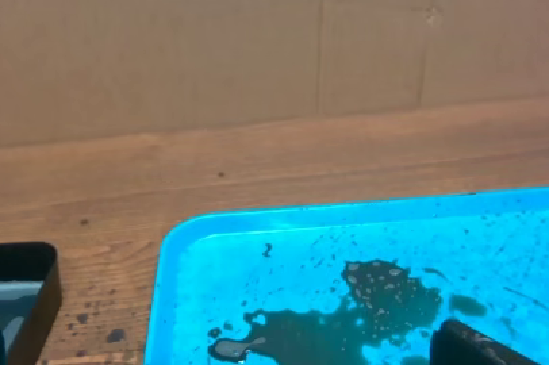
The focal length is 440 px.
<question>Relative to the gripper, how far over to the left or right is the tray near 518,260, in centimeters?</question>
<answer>Measured sideways from the fingers, the position of the tray near 518,260 is 23.2 cm right.</answer>
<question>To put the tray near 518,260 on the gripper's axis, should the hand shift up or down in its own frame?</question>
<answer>To aim directly at the tray near 518,260, the end effector must shift, in its own frame, down.</answer>
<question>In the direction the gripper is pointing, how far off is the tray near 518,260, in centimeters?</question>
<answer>The axial distance from the jaws to the tray near 518,260 is 20.6 cm.</answer>
